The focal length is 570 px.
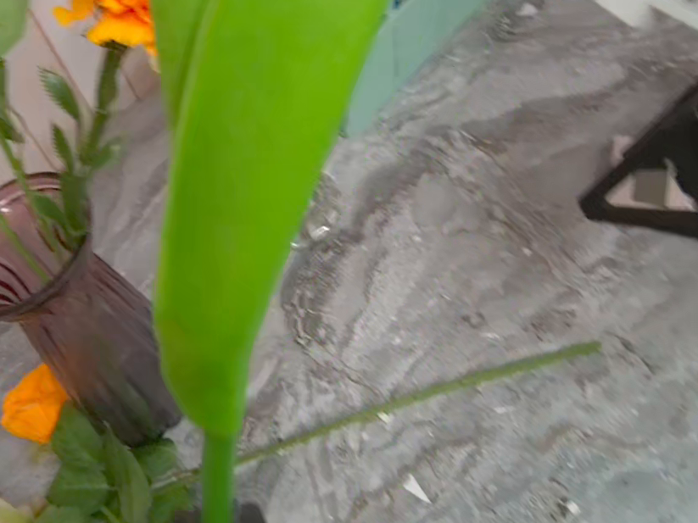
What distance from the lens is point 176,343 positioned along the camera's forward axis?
7.2cm

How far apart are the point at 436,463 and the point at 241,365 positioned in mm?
384

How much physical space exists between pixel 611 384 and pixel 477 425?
0.312 feet

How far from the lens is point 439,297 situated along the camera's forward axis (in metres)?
0.500

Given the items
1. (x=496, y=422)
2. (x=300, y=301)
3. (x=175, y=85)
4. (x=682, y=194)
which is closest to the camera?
(x=175, y=85)

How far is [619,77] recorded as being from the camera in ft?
1.991

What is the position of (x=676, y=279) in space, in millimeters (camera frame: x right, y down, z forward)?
(232, 8, 497)

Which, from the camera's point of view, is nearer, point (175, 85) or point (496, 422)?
point (175, 85)

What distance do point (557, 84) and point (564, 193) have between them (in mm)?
128

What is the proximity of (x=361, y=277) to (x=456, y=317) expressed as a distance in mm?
81

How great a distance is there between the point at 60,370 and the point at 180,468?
4.99 inches

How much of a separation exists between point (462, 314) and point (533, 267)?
69 millimetres

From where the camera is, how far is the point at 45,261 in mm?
332

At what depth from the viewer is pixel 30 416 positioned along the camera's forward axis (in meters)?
0.417

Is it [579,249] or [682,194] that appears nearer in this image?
[682,194]

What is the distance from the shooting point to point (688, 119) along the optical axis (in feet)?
1.031

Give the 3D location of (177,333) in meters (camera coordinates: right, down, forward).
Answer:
(-0.022, 0.009, 0.072)

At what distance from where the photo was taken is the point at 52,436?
0.412m

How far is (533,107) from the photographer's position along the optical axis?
1.957ft

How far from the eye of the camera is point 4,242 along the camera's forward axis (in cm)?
32.0

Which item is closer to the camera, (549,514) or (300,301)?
(549,514)

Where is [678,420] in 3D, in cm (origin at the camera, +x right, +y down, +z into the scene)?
(20.5, 9.3, 44.6)

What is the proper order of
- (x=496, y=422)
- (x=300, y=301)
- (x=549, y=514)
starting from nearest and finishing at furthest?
(x=549, y=514)
(x=496, y=422)
(x=300, y=301)
